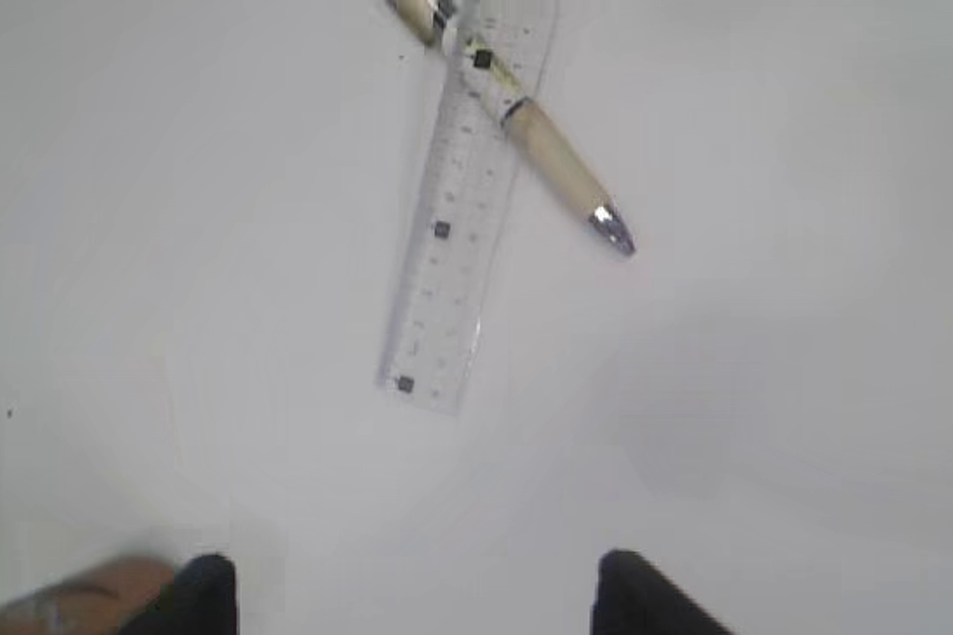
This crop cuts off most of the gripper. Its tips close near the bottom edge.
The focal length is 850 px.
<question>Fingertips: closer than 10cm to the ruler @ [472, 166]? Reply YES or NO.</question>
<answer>NO</answer>
